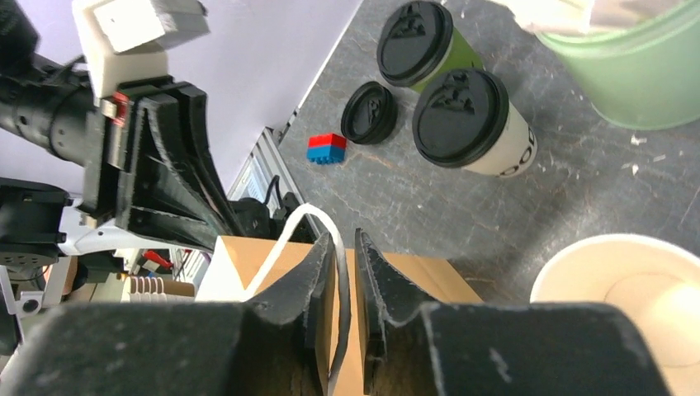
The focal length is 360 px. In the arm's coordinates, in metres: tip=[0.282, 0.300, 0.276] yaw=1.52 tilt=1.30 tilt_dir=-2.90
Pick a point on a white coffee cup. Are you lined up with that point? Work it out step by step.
White coffee cup: pixel (633, 272)
Where the gripper would land if lowered straight down: (556, 275)
Gap right in the picture ≈ 0.064 m
Gap up in the picture ≈ -0.005 m
Picture right, in the arm's axes = (cos(yaw), sin(yaw)) = (cos(1.52), sin(1.52)) = (0.051, 0.999)
Picture up, in the arm's axes = (-sin(yaw), cos(yaw)) = (-0.999, 0.051)
Move = gap right · picture right + gap up · picture up = 0.064 · (0.051, 0.999) + (-0.005) · (-0.999, 0.051) = (0.008, 0.064) m
New position = tip + move = (0.282, 0.300) + (0.008, 0.064) = (0.290, 0.364) m
Distance to move = √(0.008² + 0.064²) = 0.064 m
Lined up (within 0.02 m)? 0.064 ≥ 0.02, so no
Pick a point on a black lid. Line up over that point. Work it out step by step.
Black lid: pixel (416, 33)
Where the gripper would land if lowered straight down: (556, 275)
Gap right in the picture ≈ -0.058 m
Gap up in the picture ≈ 0.236 m
Picture right, in the arm's axes = (cos(yaw), sin(yaw)) = (cos(1.52), sin(1.52)) = (0.051, 0.999)
Picture up, in the arm's axes = (-sin(yaw), cos(yaw)) = (-0.999, 0.051)
Move = gap right · picture right + gap up · picture up = -0.058 · (0.051, 0.999) + 0.236 · (-0.999, 0.051) = (-0.239, -0.046) m
New position = tip + move = (0.282, 0.300) + (-0.239, -0.046) = (0.043, 0.254) m
Distance to move = √((-0.239)² + (-0.046)²) = 0.243 m
Lined up to begin with (within 0.02 m)? 0.243 ≥ 0.02, so no
